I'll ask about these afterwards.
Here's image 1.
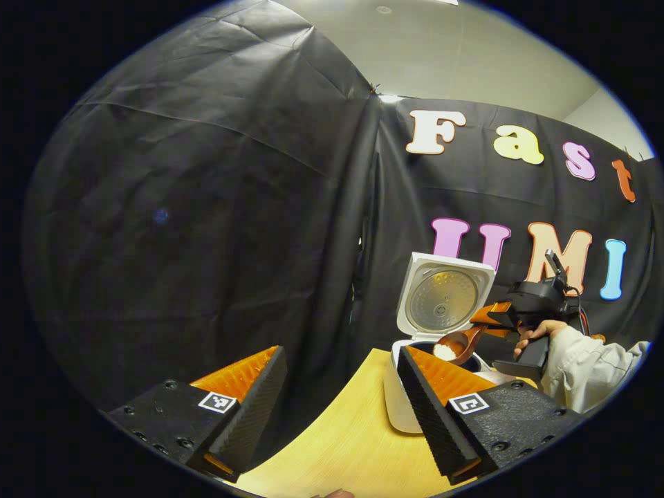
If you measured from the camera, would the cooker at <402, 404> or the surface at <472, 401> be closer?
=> The surface at <472, 401>
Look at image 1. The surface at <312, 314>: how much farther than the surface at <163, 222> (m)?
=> 0.499 metres
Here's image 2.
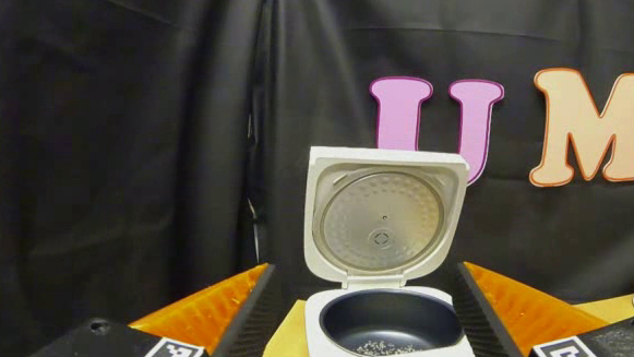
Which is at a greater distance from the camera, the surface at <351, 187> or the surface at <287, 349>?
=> The surface at <287, 349>
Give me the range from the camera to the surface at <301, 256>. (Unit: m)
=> 0.909 metres
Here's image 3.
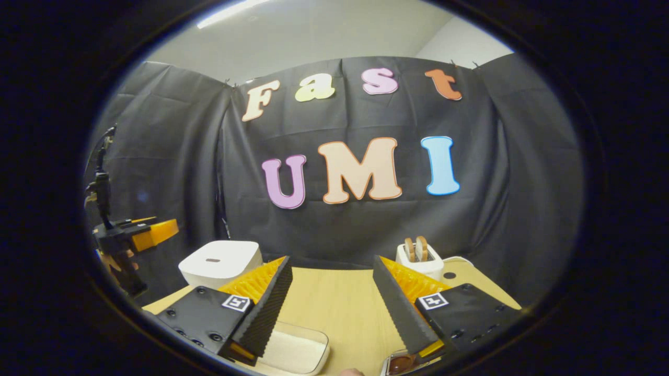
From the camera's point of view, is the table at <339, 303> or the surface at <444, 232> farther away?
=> The surface at <444, 232>
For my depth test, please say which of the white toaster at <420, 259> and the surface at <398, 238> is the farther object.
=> The surface at <398, 238>
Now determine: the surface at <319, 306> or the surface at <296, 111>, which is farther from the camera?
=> The surface at <296, 111>
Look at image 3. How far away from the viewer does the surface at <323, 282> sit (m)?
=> 0.562 metres
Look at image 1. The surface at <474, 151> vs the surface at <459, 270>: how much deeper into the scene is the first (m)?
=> 0.276 metres
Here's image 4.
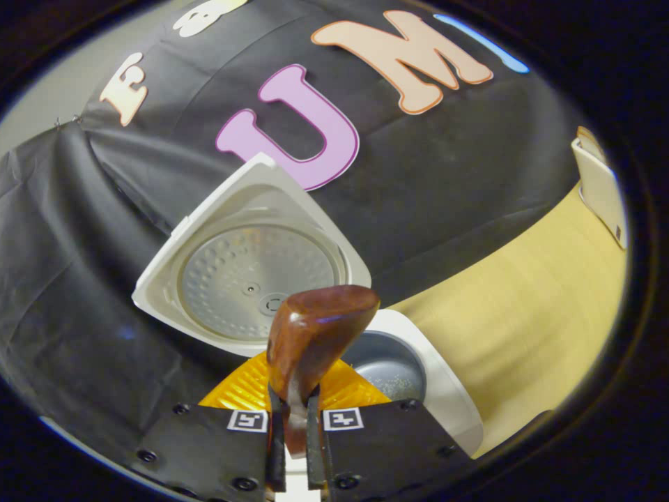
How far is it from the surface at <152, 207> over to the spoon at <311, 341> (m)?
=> 0.672 metres
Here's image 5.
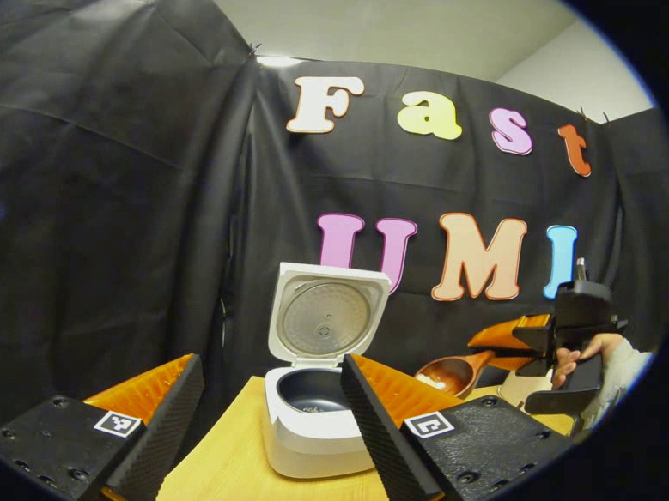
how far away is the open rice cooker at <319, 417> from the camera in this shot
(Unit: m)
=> 0.338 metres
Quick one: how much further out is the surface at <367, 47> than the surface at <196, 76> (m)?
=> 0.498 metres
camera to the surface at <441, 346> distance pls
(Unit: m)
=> 0.849 metres
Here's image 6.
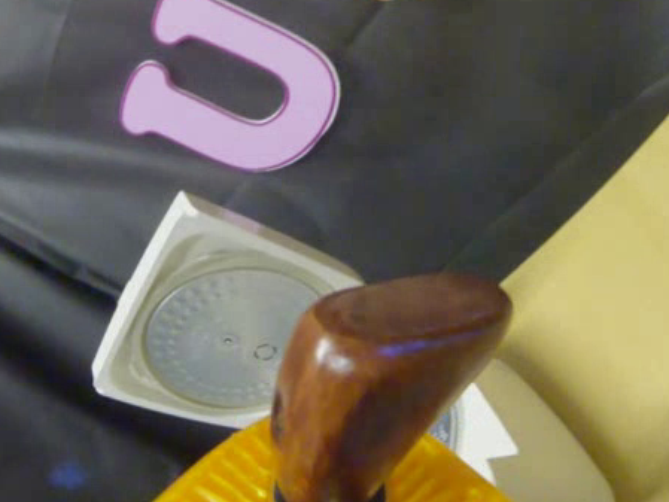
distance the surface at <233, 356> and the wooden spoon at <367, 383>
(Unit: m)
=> 0.340 metres
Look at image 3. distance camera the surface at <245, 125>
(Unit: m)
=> 0.883 metres
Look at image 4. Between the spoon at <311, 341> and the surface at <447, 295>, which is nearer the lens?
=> The spoon at <311, 341>
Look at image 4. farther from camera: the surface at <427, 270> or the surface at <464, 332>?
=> The surface at <427, 270>
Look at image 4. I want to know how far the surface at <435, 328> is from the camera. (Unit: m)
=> 0.373 metres
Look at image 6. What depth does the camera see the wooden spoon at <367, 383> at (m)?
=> 0.066 metres
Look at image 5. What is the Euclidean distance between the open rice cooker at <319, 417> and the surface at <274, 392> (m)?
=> 0.119 metres
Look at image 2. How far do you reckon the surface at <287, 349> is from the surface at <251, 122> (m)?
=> 0.602 metres
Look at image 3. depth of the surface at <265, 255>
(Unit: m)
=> 0.881 metres
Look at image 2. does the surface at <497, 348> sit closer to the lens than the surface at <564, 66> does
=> Yes
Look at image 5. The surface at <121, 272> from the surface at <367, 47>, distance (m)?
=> 1.472 metres
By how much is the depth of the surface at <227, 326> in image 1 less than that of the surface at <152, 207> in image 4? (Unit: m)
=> 0.082 metres
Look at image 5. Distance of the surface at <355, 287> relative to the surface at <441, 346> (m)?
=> 0.543 metres
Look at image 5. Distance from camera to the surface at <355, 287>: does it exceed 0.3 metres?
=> Yes
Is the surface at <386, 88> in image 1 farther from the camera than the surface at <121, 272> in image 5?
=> Yes
